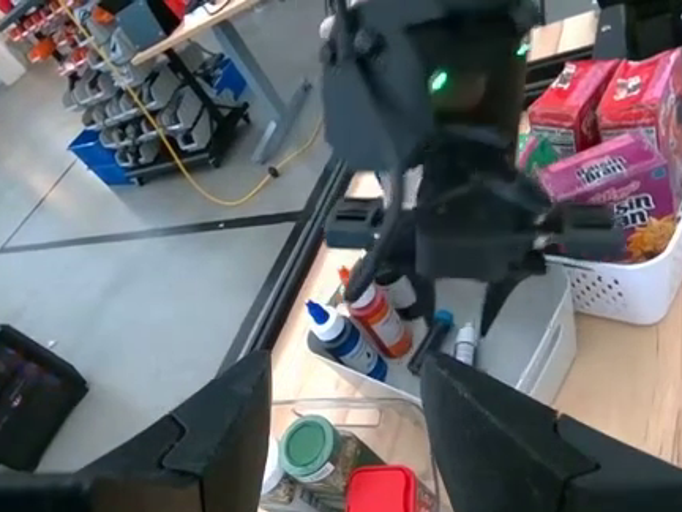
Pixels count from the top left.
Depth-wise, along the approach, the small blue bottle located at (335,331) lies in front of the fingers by 303 mm.
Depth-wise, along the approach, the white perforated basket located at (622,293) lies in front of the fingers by 250 mm.
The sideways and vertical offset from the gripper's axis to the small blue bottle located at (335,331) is 17 mm right and 128 mm down.
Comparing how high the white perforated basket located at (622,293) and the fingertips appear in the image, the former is higher.
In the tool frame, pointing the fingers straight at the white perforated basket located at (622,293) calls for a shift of 222 mm right and 73 mm down.
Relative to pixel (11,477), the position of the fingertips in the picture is higher.
